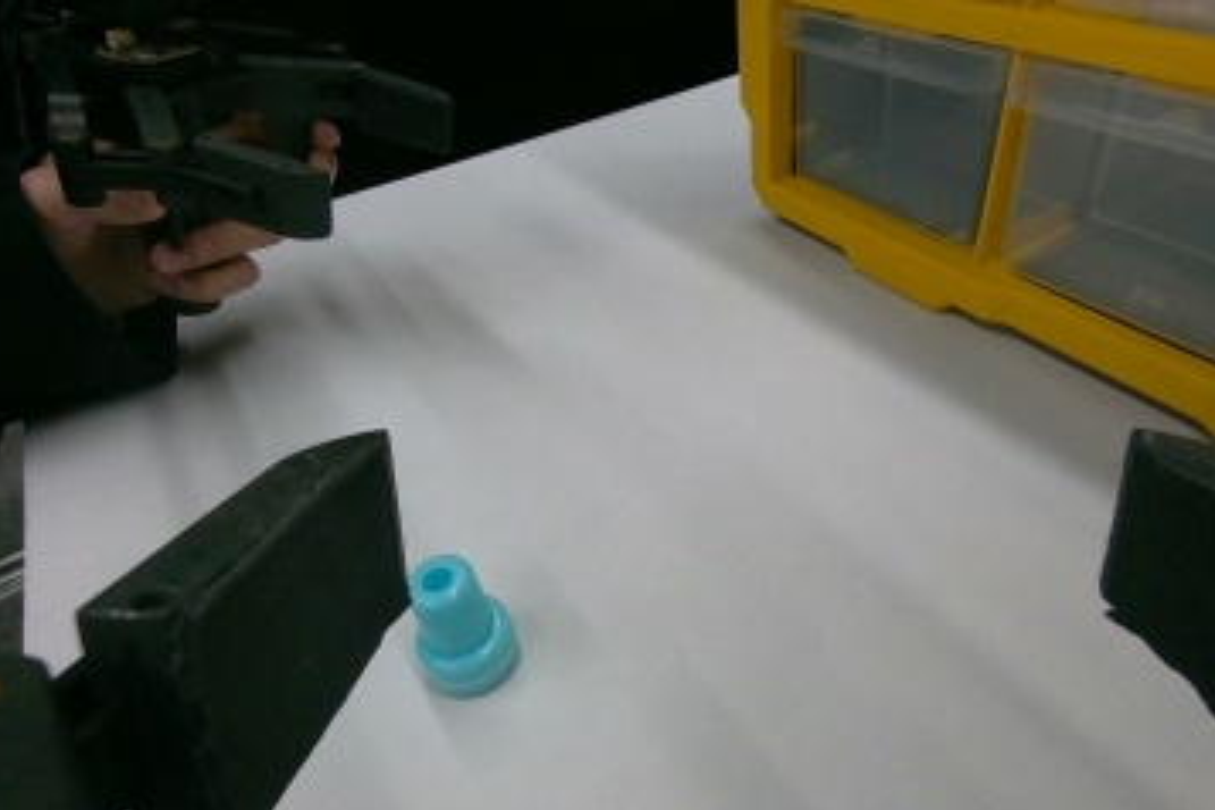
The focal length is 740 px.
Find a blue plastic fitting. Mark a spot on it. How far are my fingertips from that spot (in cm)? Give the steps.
Where the fingertips would meet: pixel (743, 451), depth ≈ 11.2 cm
Blue plastic fitting: pixel (467, 651), depth ≈ 19.4 cm
Forward = object depth − fingertip depth = 19.4 − 11.2 = 8.2 cm
Right of the fingertips ≈ -6.6 cm
Down from the fingertips ≈ 5.7 cm
Total distance = √(forward² + right² + down²) = √(8.2² + (-6.6)² + 5.7²) = 12.0 cm
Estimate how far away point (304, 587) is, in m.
0.072
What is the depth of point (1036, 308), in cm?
27.9
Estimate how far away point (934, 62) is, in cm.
27.1
